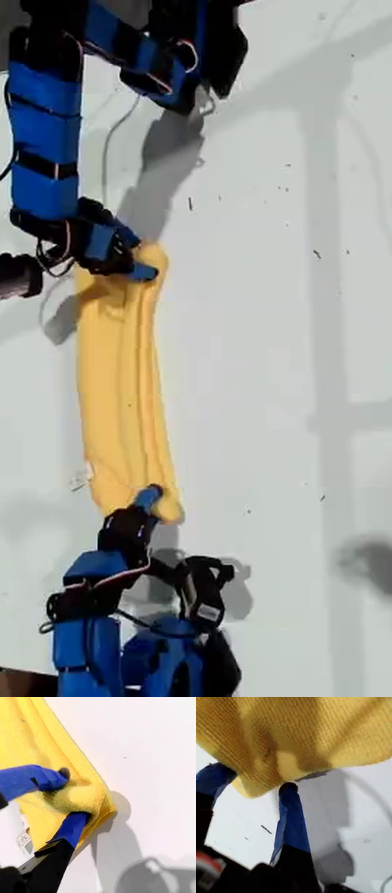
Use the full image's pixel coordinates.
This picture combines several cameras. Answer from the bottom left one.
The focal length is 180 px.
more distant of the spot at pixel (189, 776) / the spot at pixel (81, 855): spot at pixel (81, 855)
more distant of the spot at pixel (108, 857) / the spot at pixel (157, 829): spot at pixel (108, 857)
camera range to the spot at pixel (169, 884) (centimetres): 12.9
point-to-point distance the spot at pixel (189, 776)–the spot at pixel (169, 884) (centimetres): 7.5
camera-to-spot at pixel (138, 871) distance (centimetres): 14.5
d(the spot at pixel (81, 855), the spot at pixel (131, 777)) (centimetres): 9.4
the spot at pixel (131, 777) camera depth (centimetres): 14.5
